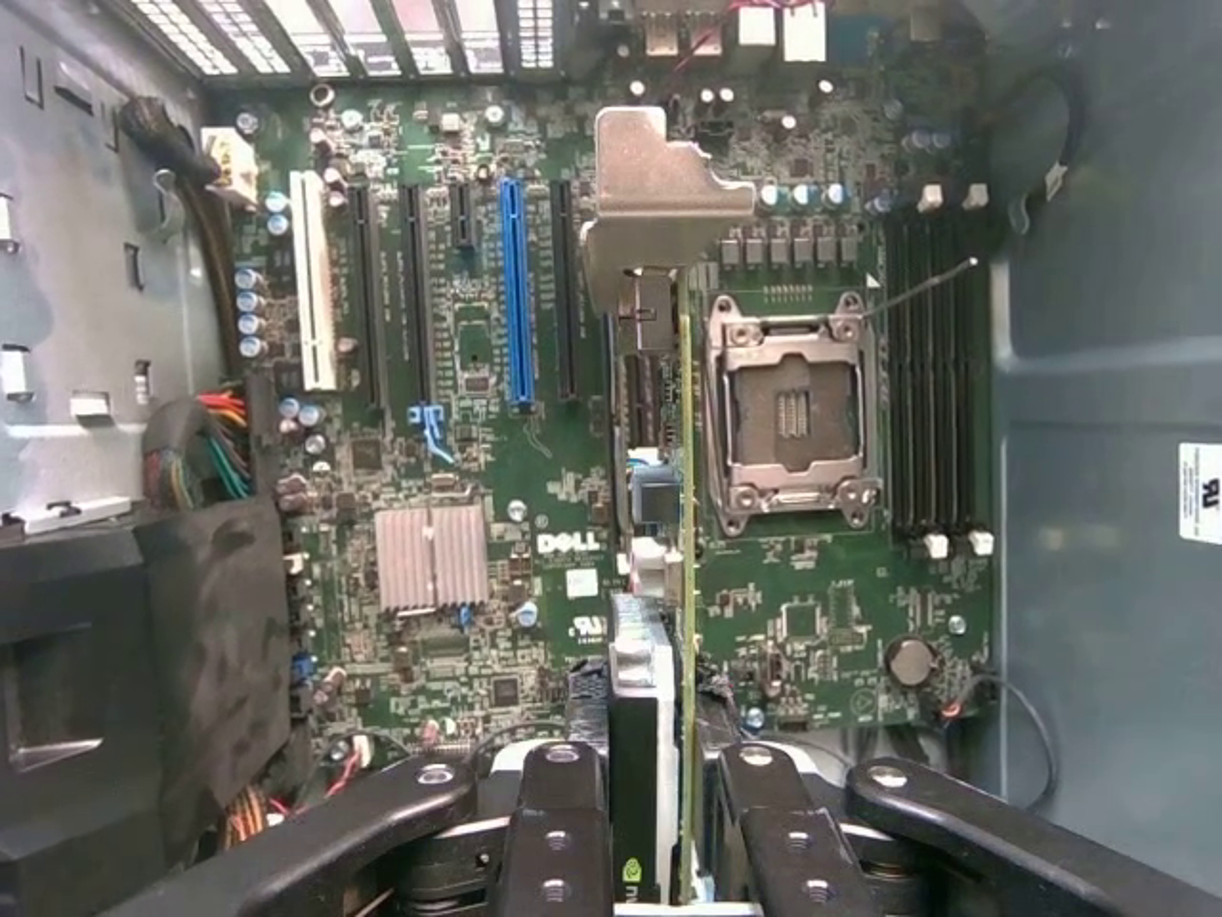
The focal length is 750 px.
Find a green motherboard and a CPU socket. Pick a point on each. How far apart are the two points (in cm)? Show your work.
Green motherboard: pixel (422, 430), depth ≈ 31.6 cm
CPU socket: pixel (791, 381), depth ≈ 32.5 cm
Offset across the image ≈ 15.8 cm
Depth offset = 32.5 - 31.6 = 0.9 cm
Total distance = √(offset across the image² + depth offset²) = √(15.8² + 0.9²) = 15.8 cm
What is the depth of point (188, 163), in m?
0.25
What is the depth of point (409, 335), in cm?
31.4
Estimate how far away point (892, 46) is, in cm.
31.6
